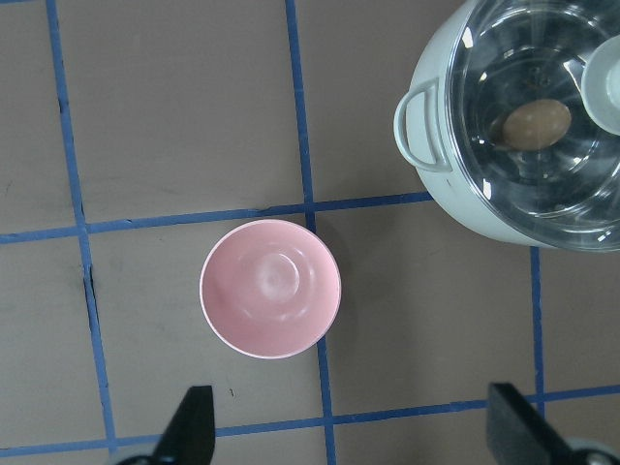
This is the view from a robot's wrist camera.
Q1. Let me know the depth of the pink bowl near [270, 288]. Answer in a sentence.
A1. In camera coordinates, the pink bowl near [270, 288] has a depth of 47.0 centimetres.

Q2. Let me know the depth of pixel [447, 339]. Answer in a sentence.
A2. The estimated depth of pixel [447, 339] from the camera is 49.0 centimetres.

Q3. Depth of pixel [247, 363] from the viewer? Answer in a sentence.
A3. Pixel [247, 363] appears at a camera distance of 48.7 centimetres.

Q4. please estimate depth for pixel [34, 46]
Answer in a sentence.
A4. The camera sees pixel [34, 46] at a depth of 44.9 centimetres.

